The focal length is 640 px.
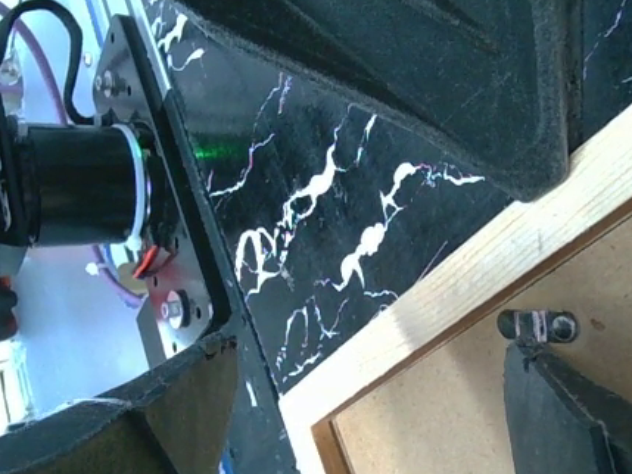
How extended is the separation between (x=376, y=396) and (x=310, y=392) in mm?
26

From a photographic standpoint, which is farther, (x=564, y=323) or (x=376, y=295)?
(x=376, y=295)

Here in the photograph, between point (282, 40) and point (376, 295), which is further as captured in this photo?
point (376, 295)

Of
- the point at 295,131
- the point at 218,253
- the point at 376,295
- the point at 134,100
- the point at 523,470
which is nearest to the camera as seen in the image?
the point at 523,470

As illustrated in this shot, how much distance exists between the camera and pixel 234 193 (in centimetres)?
28.9

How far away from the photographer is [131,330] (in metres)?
0.417

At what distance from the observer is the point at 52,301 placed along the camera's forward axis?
602 mm

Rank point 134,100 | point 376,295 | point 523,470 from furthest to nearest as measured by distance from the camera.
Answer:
point 134,100 > point 376,295 > point 523,470

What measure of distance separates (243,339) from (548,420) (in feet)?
0.701

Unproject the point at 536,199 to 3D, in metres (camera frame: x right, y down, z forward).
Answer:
(0.045, -0.008, 0.127)

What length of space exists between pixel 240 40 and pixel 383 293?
0.114m

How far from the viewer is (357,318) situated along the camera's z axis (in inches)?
8.61

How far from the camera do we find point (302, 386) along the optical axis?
0.700ft

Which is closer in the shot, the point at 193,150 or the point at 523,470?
the point at 523,470

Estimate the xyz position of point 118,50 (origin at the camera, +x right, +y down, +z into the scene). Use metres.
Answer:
(-0.110, -0.105, 0.385)

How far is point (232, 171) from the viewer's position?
289mm

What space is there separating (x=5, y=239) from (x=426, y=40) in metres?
0.248

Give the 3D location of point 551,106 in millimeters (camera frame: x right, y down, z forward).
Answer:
(41, -23, 108)

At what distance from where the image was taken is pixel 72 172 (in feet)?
1.057

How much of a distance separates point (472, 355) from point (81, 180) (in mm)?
230

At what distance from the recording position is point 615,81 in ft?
0.442

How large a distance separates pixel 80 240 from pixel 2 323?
17.88 inches

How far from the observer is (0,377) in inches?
83.04
